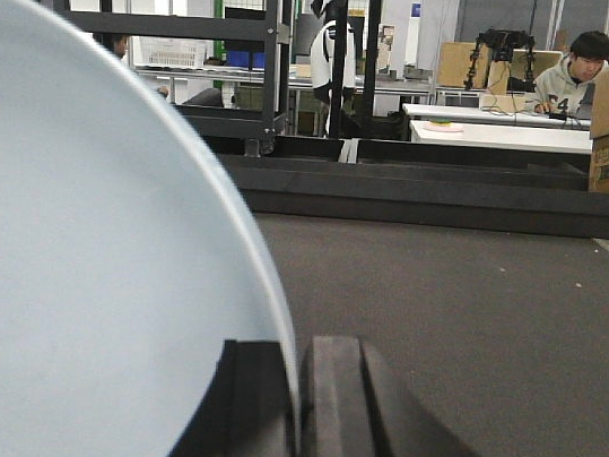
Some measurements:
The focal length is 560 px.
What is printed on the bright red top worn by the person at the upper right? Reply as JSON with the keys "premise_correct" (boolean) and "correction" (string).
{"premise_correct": false, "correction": "The person's top is a pale, off-white colour, not bright red."}
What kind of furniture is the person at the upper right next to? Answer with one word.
Table
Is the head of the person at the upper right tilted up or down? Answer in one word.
Down
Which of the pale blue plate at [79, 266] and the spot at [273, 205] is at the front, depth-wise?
The pale blue plate at [79, 266]
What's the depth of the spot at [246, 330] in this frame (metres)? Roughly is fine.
0.14 metres
